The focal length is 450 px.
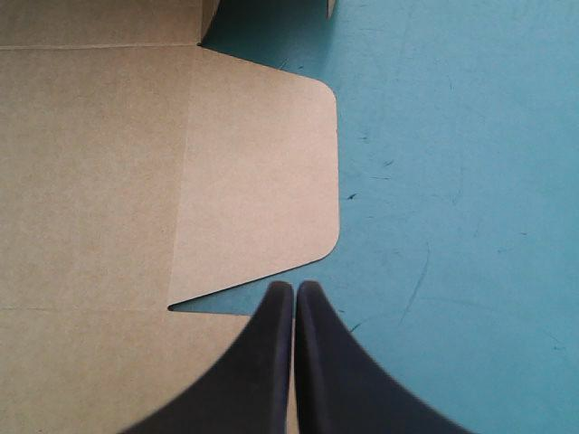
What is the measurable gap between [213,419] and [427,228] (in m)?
0.223

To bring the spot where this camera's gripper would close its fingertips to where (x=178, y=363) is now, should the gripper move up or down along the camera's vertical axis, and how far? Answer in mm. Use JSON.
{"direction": "down", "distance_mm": 56}

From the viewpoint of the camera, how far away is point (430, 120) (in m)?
0.290

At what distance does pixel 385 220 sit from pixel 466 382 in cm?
9.5

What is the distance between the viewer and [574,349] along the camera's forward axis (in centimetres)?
23.9

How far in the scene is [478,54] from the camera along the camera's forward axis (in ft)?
1.008

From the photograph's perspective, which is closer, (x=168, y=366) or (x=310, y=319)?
(x=310, y=319)

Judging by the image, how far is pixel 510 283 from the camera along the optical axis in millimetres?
252

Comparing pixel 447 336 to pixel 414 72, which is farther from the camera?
pixel 414 72

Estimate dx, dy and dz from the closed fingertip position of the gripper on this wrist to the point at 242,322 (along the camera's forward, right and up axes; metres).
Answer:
(0.121, -0.026, -0.037)

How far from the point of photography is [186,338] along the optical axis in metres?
0.241

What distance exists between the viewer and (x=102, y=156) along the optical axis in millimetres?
280

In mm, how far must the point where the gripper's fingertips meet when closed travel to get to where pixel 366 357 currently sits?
42

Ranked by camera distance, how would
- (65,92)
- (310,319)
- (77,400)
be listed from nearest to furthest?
(310,319), (77,400), (65,92)

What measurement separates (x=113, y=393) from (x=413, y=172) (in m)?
0.209

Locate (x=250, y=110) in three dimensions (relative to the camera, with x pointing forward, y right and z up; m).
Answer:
(0.291, -0.025, 0.055)

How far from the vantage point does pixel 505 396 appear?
0.232m

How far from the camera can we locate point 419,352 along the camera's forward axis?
0.788ft

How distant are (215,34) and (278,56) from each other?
0.047m

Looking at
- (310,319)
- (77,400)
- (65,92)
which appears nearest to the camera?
(310,319)

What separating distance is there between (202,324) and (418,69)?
0.215 meters

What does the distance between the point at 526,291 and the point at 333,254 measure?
0.108 metres

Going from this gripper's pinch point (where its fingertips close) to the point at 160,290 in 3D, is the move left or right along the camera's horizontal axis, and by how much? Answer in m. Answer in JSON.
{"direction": "left", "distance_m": 0.072}

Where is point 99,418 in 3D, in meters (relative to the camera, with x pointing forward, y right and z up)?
(0.227, -0.095, -0.112)

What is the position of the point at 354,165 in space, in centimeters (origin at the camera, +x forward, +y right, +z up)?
(28.0, 4.1, 1.9)

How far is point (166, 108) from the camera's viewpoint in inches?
11.48
